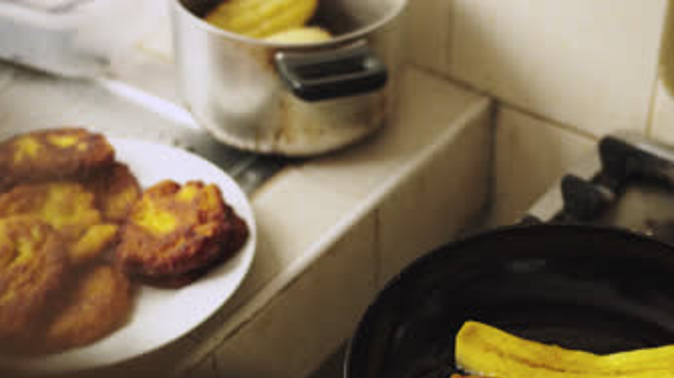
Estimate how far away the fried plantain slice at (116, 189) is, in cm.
82.9
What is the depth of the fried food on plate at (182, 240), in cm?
75.9
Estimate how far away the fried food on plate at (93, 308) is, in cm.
70.2
